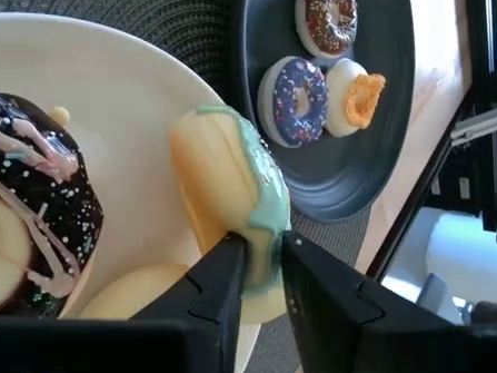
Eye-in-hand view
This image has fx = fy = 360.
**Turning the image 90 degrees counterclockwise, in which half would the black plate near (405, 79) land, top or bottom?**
top

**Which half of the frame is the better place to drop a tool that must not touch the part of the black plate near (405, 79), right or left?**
left

